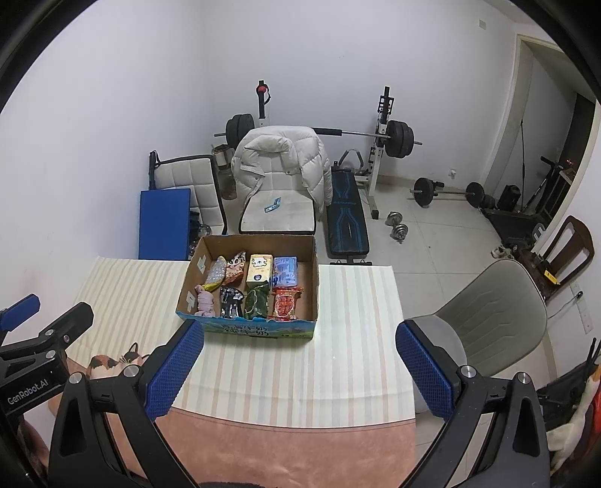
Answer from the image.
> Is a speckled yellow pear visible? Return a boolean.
False
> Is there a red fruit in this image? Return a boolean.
False
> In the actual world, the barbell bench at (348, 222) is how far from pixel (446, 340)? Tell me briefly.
Estimated: 1085 millimeters.
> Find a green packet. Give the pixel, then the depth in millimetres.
(257, 300), 560 millimeters
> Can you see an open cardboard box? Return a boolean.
True
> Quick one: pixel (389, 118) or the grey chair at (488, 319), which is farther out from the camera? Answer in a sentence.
Pixel (389, 118) is the more distant one.
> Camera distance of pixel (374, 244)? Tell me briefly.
Around 1690 millimeters.
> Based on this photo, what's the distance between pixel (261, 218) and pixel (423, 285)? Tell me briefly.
Roughly 1166 millimeters in a straight line.
